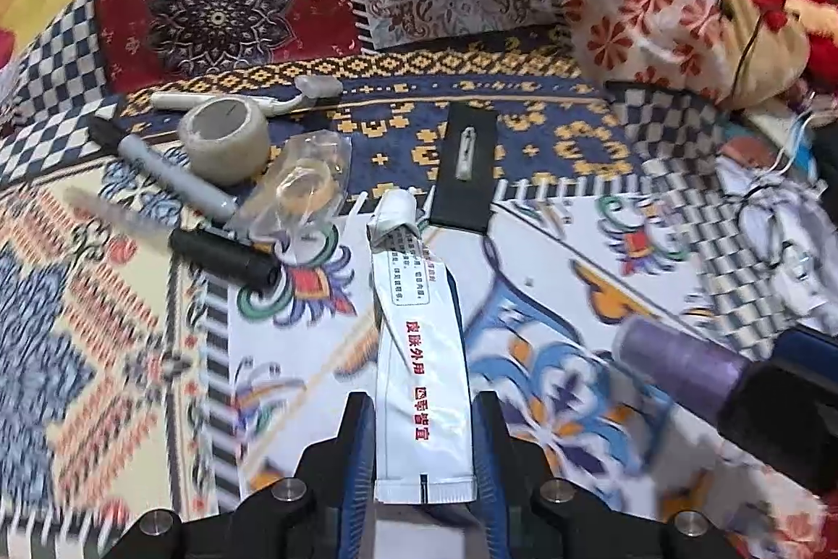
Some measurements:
Grasp planning: width of the white ointment tube near <417, 350> (cm)?
2.5 cm

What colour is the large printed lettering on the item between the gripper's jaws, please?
Red

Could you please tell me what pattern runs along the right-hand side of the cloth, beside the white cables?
A checkered pattern

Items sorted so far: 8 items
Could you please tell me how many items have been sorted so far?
8 items

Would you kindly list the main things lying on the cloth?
Tube, tape rolls, markers, razor, black card

How far does the black card near <464, 166> lie from the point of view of this shot (cm)?
18.8 cm

